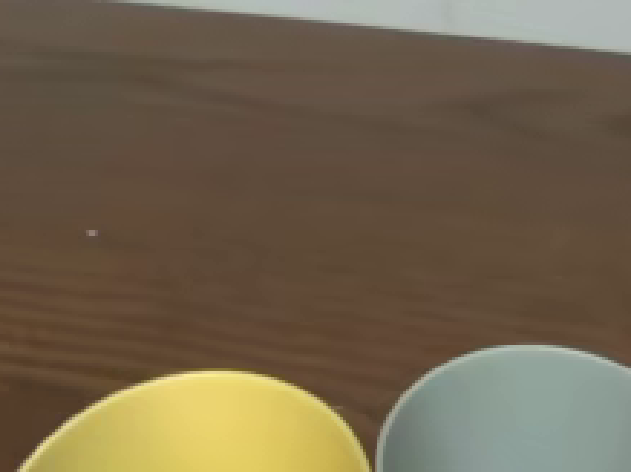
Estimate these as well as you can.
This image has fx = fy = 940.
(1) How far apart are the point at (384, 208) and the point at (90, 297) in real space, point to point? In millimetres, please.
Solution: about 134 millimetres
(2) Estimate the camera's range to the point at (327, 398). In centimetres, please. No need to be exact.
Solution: about 34 centimetres
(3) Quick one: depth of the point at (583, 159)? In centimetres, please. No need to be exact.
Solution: about 47 centimetres
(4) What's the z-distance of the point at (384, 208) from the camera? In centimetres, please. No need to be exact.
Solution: about 44 centimetres
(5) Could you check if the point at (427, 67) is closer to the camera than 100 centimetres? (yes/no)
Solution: yes
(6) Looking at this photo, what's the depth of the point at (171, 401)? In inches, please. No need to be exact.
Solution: about 9 inches
